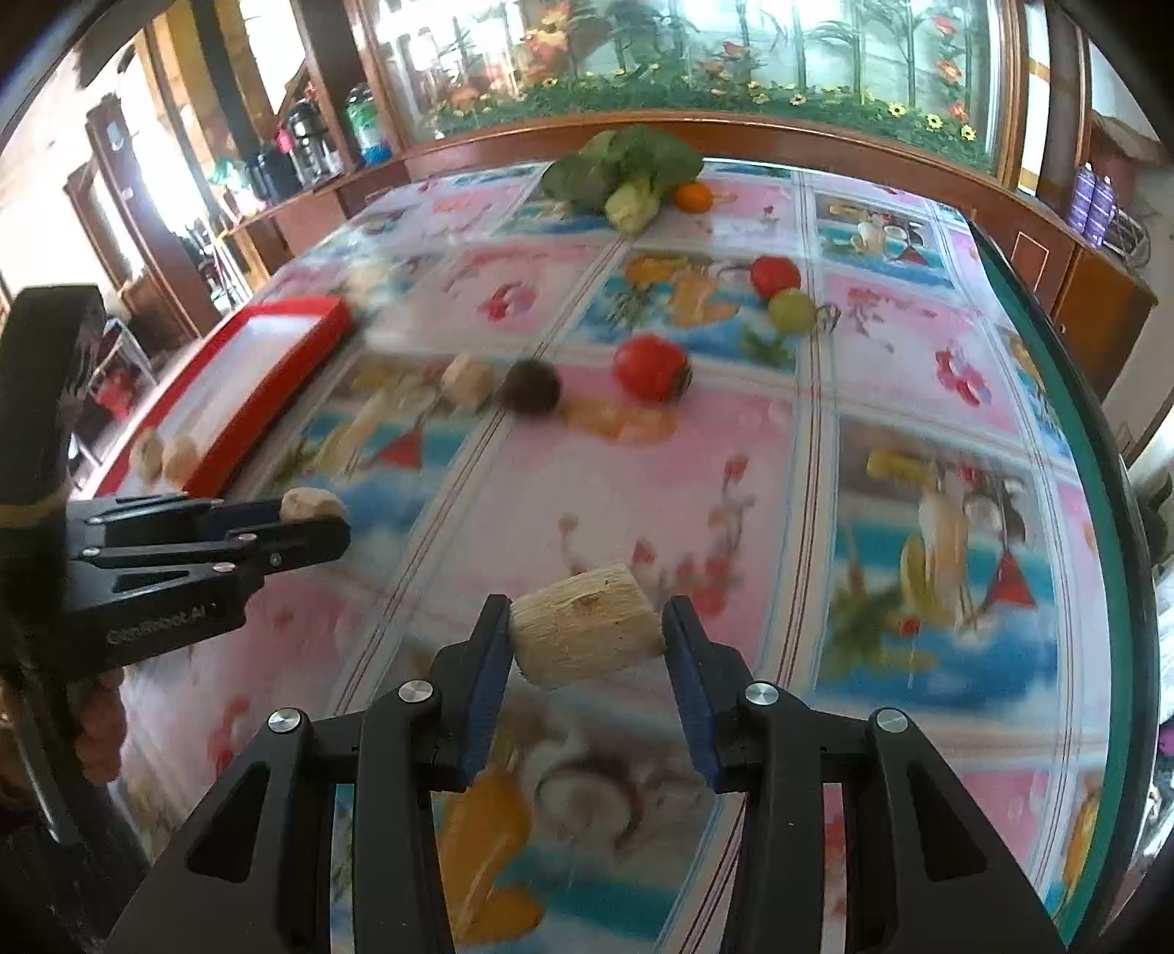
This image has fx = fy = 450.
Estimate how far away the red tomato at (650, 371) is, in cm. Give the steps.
Actual size ≈ 2.9 cm
Edge pixels: (638, 399), (665, 339)
Apparent size = √((665 − 638)² + (399 − 339)²) = 66 px
Depth = focal length × actual size / apparent size = 450 × 2.9 / 66 = 19.8 cm
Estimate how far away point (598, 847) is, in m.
0.104
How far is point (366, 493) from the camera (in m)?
0.198
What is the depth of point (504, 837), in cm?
10.8
